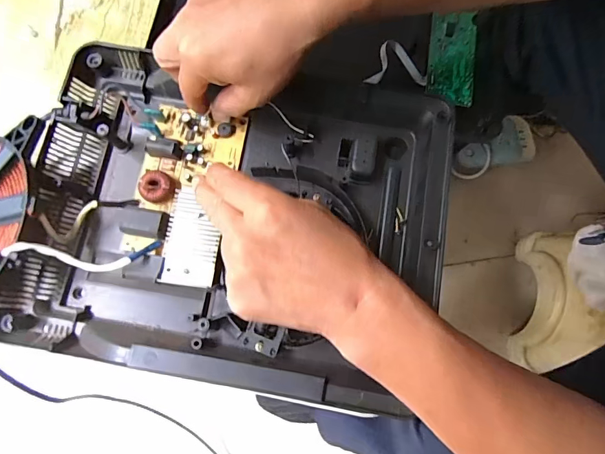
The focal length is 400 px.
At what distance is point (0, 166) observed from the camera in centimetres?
34.2

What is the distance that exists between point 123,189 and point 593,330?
2.329 feet

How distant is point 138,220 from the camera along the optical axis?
1.160ft

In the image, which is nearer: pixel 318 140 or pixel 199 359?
pixel 199 359

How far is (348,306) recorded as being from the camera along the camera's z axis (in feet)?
0.811

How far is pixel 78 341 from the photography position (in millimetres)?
340

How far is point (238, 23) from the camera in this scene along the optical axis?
10.72 inches

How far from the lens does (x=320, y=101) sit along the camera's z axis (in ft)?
1.215

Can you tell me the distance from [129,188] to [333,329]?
0.259m

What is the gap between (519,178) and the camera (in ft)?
3.172

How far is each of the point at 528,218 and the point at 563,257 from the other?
0.237 metres

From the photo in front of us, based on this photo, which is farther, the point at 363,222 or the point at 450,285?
the point at 450,285

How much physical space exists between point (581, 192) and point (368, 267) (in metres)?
0.939

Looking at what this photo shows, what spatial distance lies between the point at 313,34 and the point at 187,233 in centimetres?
19.7

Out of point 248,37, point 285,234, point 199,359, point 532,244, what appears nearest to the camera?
point 285,234

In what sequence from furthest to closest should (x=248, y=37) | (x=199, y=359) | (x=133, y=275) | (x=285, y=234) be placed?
(x=133, y=275), (x=199, y=359), (x=248, y=37), (x=285, y=234)

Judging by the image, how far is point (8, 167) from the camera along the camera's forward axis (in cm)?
34.1

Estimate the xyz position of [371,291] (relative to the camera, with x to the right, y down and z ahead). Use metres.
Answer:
(0.042, 0.039, 0.245)

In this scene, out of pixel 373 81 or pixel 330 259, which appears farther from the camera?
pixel 373 81

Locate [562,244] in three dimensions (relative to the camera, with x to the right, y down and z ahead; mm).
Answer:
(508, 35, 783)

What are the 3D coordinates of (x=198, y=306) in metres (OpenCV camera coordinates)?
(-0.093, 0.071, 0.362)

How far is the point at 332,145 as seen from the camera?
375 millimetres
